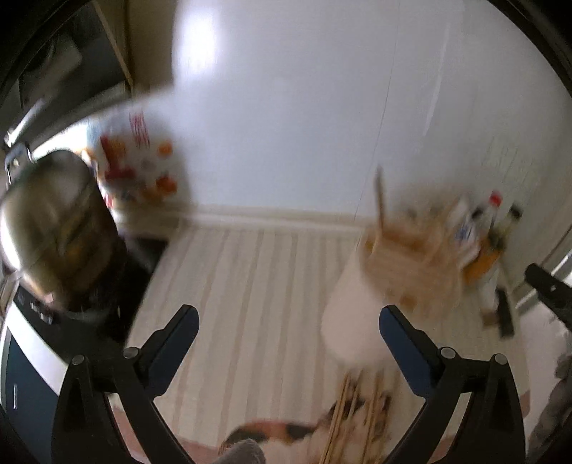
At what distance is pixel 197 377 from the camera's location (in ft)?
0.971

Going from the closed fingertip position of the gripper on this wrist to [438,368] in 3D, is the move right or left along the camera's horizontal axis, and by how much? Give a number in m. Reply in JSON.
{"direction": "right", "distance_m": 0.054}

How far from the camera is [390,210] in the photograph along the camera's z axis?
1.479ft

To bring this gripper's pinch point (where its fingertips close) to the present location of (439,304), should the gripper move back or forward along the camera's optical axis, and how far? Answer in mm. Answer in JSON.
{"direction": "forward", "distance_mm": 52}

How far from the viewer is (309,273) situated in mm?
442

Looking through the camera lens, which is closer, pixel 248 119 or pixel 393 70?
pixel 393 70

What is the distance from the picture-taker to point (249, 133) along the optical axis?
34.8 cm

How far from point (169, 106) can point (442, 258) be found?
49.2 cm

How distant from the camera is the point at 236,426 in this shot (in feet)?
0.812

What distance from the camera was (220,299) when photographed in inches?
15.56

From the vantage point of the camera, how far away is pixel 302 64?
0.244 metres

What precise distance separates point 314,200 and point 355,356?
31.5cm

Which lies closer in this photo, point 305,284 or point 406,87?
point 406,87

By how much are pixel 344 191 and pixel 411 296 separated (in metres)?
0.286

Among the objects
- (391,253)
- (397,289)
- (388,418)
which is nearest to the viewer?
(397,289)

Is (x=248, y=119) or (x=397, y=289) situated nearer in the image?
(x=397, y=289)

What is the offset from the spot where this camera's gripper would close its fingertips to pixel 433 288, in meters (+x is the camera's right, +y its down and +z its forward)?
(0.158, 0.014, 0.064)

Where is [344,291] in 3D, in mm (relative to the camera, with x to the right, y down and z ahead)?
(69, 58, 254)

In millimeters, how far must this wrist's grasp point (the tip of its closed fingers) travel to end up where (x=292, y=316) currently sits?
269

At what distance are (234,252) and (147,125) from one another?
33.6 centimetres

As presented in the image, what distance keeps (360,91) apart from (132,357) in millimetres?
387

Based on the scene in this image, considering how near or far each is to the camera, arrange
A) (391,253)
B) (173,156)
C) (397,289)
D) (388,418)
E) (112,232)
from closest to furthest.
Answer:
(397,289)
(391,253)
(388,418)
(112,232)
(173,156)

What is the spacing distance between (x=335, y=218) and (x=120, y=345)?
1.764ft

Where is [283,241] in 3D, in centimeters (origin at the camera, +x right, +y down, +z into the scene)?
(-0.7, -0.4, 49.3)

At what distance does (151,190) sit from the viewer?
0.467 meters

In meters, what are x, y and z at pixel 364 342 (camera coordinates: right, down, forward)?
(0.100, 0.127, 0.249)

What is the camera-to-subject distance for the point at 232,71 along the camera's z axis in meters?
0.258
